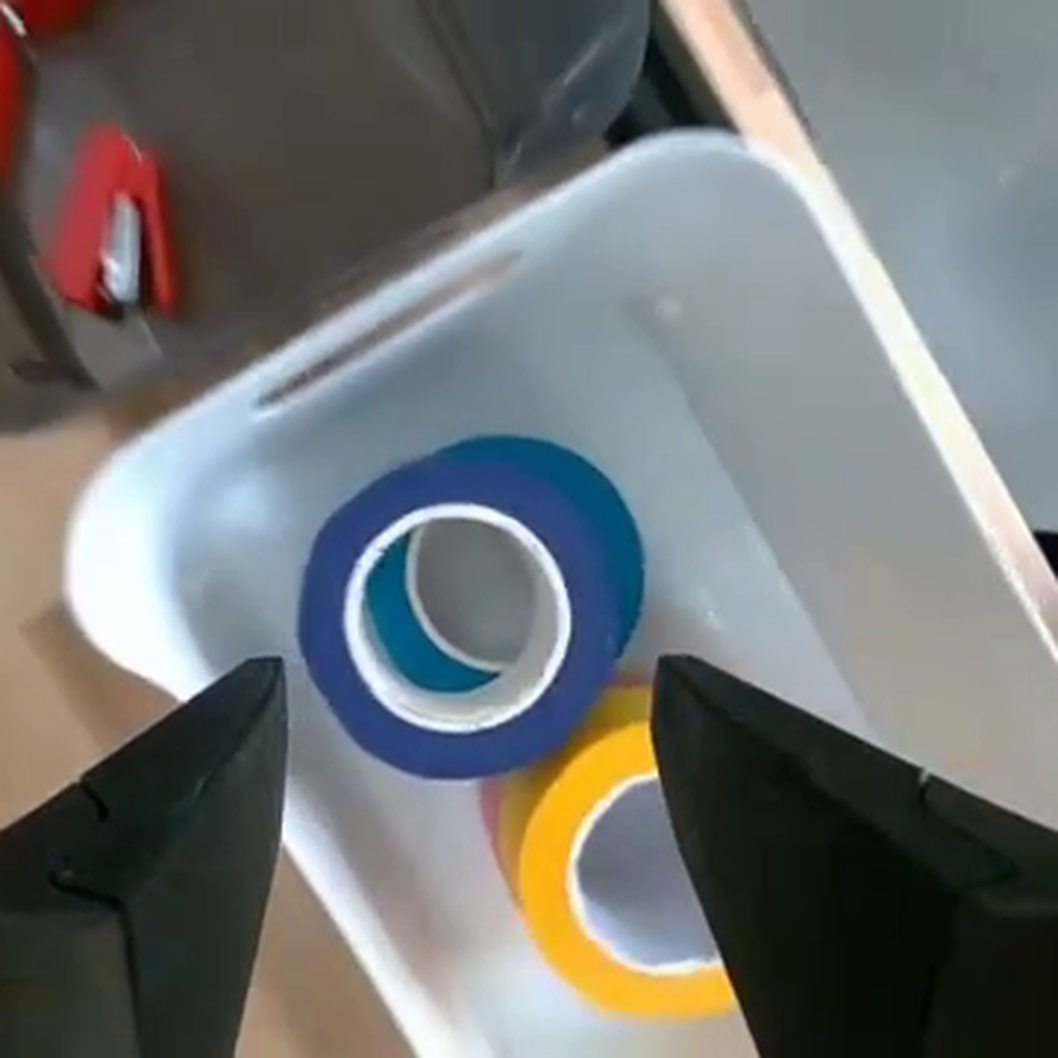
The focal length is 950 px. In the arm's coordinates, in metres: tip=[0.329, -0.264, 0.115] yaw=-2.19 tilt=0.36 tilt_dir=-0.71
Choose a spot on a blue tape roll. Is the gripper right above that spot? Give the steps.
Blue tape roll: at (477, 733)
Where the gripper would land: (426, 616)
Gap right in the image ≈ 0.008 m
Gap up in the image ≈ -0.020 m
Image right, in the arm's axes = (cos(yaw), sin(yaw)) = (cos(-2.19), sin(-2.19)) = (-0.580, -0.814)
Image up, in the arm's axes = (-sin(yaw), cos(yaw)) = (0.814, -0.580)
Move = gap right * image right + gap up * image up = 0.008 * (-0.580, -0.814) + (-0.020) * (0.814, -0.580) = (-0.021, 0.005) m
Target = tip + move = (0.329, -0.264) + (-0.021, 0.005) = (0.308, -0.259) m
Distance to move = sqrt((-0.021)^2 + 0.005^2) = 0.022 m
Lined up (within 0.02 m)? 0.022 >= 0.02, so no
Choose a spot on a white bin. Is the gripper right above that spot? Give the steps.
White bin: at (642, 327)
Where the gripper would land: (426, 616)
Gap right in the image ≈ 0.050 m
Gap up in the image ≈ 0.065 m
Image right, in the arm's axes = (cos(yaw), sin(yaw)) = (cos(-2.19), sin(-2.19)) = (-0.580, -0.814)
Image up, in the arm's axes = (-sin(yaw), cos(yaw)) = (0.814, -0.580)
Move = gap right * image right + gap up * image up = 0.050 * (-0.580, -0.814) + 0.065 * (0.814, -0.580) = (0.024, -0.078) m
Target = tip + move = (0.329, -0.264) + (0.024, -0.078) = (0.353, -0.342) m
Distance to move = sqrt(0.024^2 + (-0.078)^2) = 0.082 m
Lined up (within 0.02 m)? 0.082 >= 0.02, so no
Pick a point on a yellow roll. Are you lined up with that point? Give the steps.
Yellow roll: at (583, 827)
Where the gripper would land: (426, 616)
Gap right in the image ≈ 0.027 m
Gap up in the image ≈ -0.038 m
Image right, in the arm's axes = (cos(yaw), sin(yaw)) = (cos(-2.19), sin(-2.19)) = (-0.580, -0.814)
Image up, in the arm's axes = (-sin(yaw), cos(yaw)) = (0.814, -0.580)
Move = gap right * image right + gap up * image up = 0.027 * (-0.580, -0.814) + (-0.038) * (0.814, -0.580) = (-0.047, 0.000) m
Target = tip + move = (0.329, -0.264) + (-0.047, 0.000) = (0.282, -0.264) m
Distance to move = sqrt((-0.047)^2 + 0.000^2) = 0.047 m
Lined up (within 0.02 m)? 0.047 >= 0.02, so no
